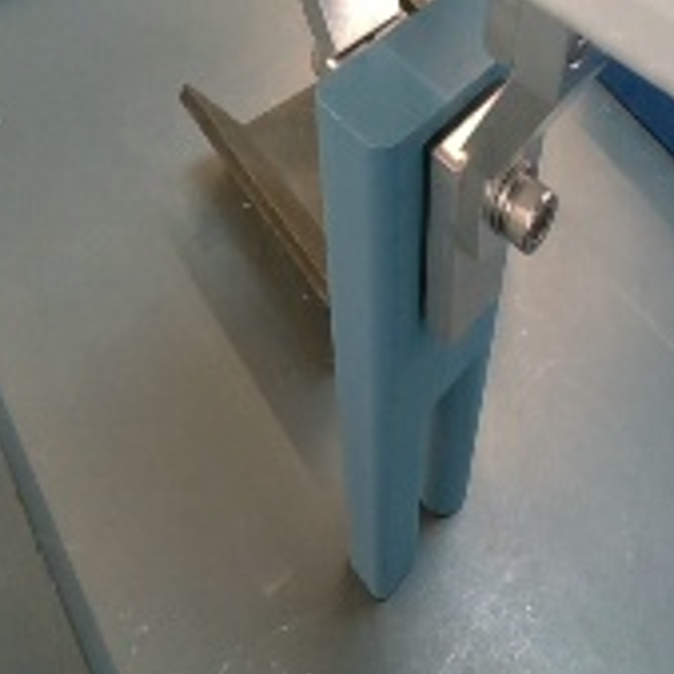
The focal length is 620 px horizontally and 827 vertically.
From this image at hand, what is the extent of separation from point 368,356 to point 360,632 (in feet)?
0.339

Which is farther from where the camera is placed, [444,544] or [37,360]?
[37,360]

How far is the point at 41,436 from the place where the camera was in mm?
257

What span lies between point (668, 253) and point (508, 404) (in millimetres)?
111

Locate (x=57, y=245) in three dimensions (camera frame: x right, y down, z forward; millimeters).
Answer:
(-130, -32, 304)

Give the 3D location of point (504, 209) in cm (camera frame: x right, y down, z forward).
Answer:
(3.0, -1.7, 11.1)

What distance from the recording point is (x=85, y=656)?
0.711 feet

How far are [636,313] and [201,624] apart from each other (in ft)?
0.699

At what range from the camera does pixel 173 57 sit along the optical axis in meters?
0.366

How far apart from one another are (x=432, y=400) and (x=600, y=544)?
0.103 meters

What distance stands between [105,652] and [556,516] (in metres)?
0.169

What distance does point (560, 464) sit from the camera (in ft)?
0.803

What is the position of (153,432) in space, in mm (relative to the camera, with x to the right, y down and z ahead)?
(-73, 29, 257)

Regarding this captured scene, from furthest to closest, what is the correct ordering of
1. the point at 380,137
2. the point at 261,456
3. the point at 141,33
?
the point at 141,33, the point at 261,456, the point at 380,137

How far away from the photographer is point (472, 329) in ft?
0.554

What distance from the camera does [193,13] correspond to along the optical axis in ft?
1.265

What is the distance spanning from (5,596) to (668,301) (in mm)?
283

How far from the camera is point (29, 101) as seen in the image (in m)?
0.351

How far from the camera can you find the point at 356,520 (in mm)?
200

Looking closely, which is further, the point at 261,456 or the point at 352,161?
the point at 261,456

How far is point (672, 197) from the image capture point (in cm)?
31.2

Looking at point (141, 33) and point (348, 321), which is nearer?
point (348, 321)

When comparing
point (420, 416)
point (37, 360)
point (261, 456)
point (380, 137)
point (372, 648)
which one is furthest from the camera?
point (37, 360)
